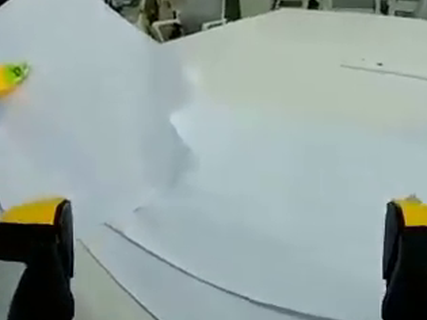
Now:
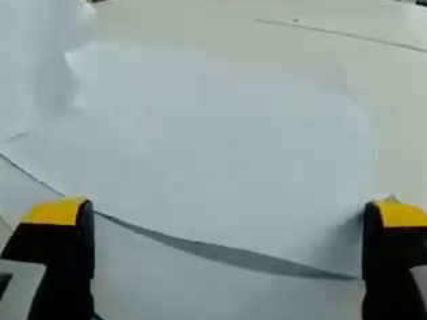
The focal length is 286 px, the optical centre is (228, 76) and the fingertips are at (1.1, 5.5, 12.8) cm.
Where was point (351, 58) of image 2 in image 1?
out of view
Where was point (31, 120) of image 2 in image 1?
[148, 193]
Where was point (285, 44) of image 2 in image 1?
[373, 94]
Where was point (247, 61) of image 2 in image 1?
[344, 120]
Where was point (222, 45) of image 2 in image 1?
[317, 100]
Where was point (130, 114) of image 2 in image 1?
[247, 187]
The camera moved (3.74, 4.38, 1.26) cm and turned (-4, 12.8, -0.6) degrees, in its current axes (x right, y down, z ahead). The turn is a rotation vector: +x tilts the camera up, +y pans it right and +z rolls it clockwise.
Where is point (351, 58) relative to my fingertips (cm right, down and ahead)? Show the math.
Same point in image 1: out of view, so can't triangulate
Depth: about 30.5 cm
Right of the camera: about 14.1 cm
Down from the camera: about -2.0 cm
From the fingertips = (right, down, depth) - fingertips = (14.1, -2.0, 30.5) - (1.1, 5.5, 12.8) = (13.0, -7.5, 17.7) cm
Between the fingers? no
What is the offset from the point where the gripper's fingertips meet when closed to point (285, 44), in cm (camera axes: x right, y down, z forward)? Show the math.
Same point in image 1: (373, 94)
Lens distortion: too large to triangulate
Depth: about 34.9 cm
Right of the camera: about 7.1 cm
Down from the camera: about -4.0 cm
From the fingertips = (right, down, depth) - fingertips = (7.1, -4.0, 34.9) - (1.1, 5.5, 12.8) = (6.0, -9.5, 22.1) cm
Between the fingers? no
